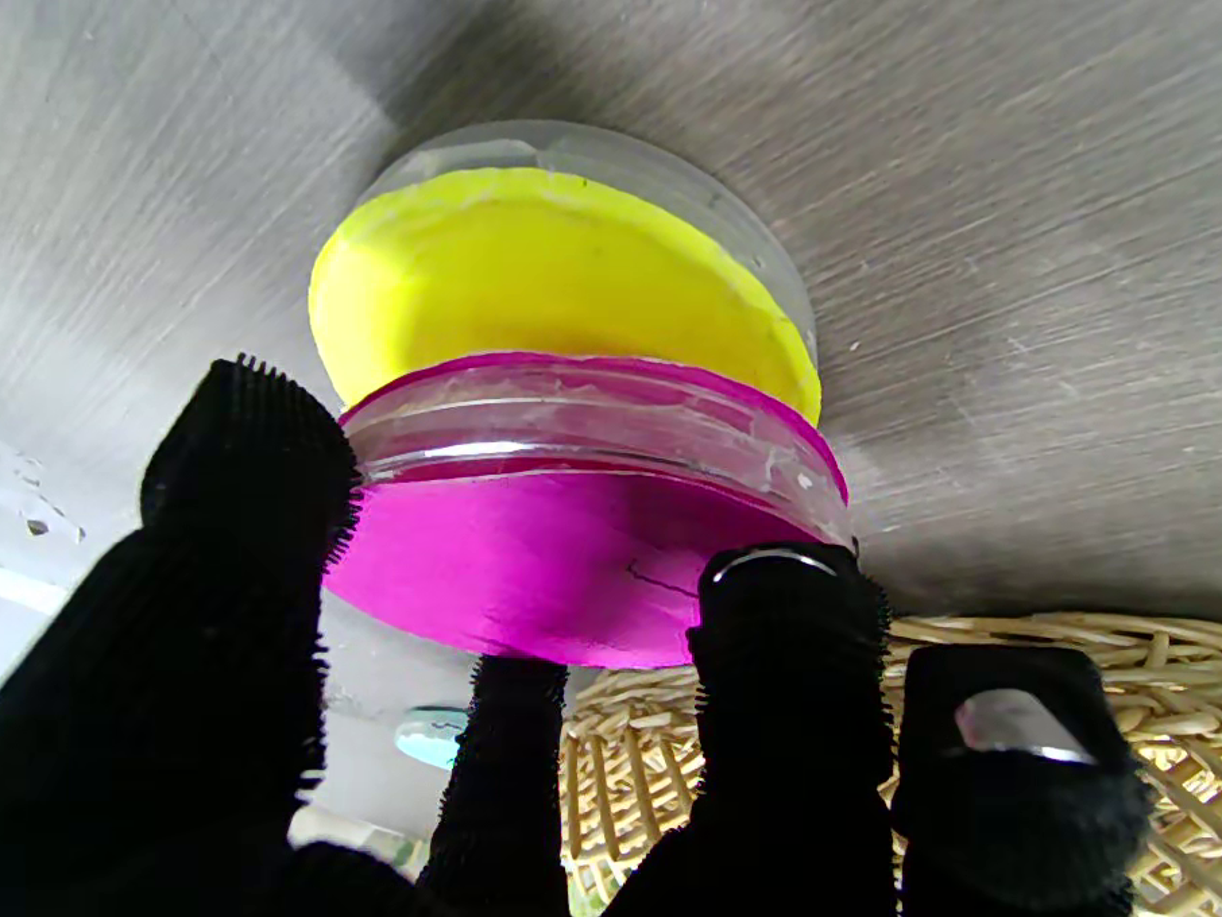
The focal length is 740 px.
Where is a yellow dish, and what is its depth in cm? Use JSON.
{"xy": [514, 259], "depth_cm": 10.9}
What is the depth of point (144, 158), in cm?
12.8
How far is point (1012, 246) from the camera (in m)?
0.111
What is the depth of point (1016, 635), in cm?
19.7
